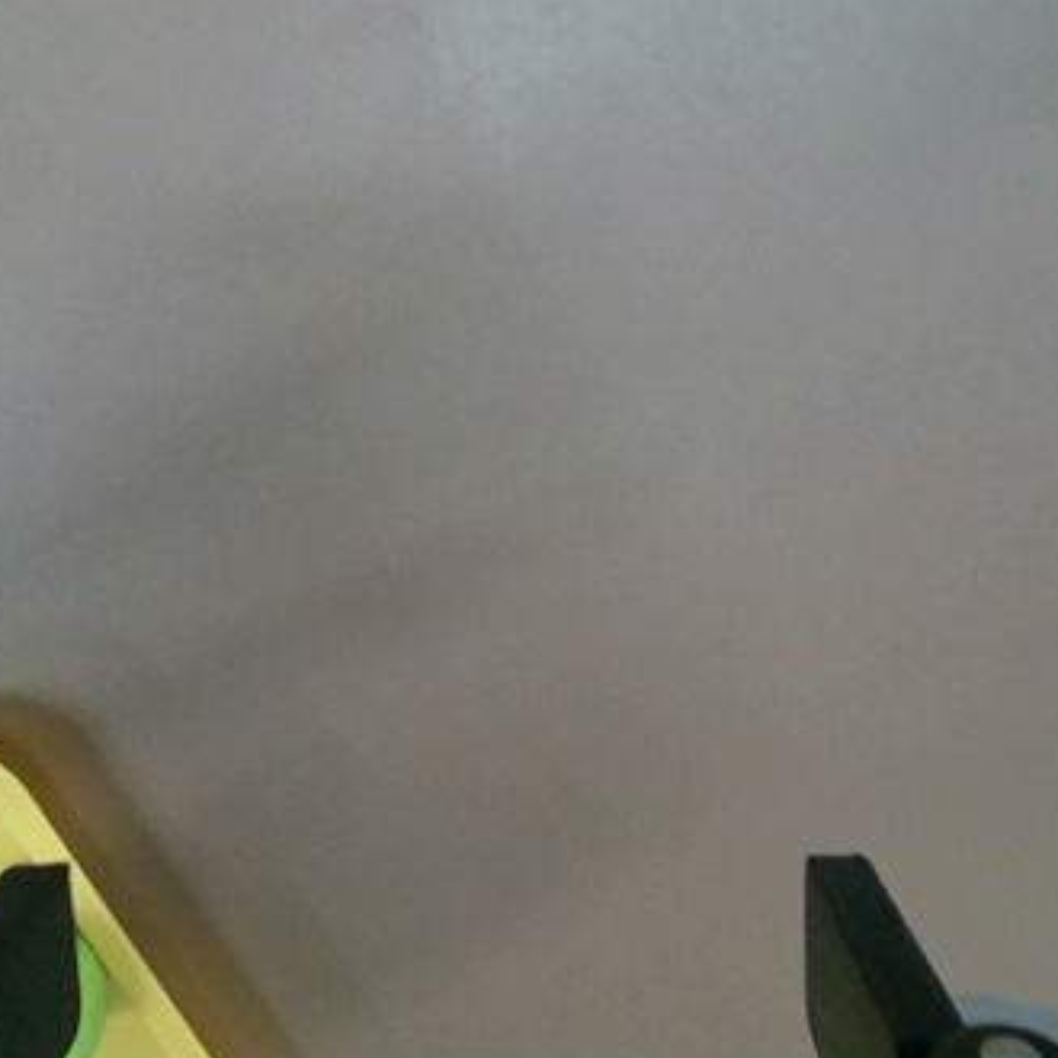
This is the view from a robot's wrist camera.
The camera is 45.8 cm above the work surface.
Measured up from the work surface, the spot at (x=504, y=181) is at 0.0 cm.
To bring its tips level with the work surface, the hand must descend 31.5 cm.
